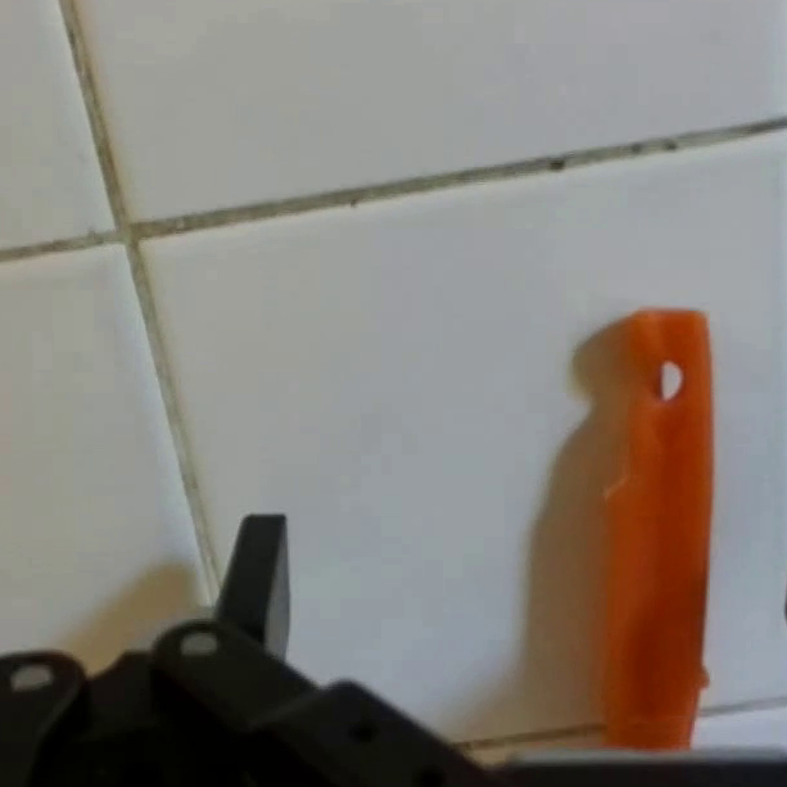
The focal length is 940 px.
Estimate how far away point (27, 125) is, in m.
0.149
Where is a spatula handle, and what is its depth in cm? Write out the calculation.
Position in the image: (660, 539)
Opposite edges: (607, 528), (708, 530)
Apparent size = √((708 - 607)² + (530 - 528)²) = 101 px
Real size ≈ 1.7 cm
Depth = focal length × real size / apparent size = 940 × 1.7 / 101 = 15.8 cm
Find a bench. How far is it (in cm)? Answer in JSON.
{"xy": [375, 387], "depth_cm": 16.4}
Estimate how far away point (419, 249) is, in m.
0.156
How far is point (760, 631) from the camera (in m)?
0.180
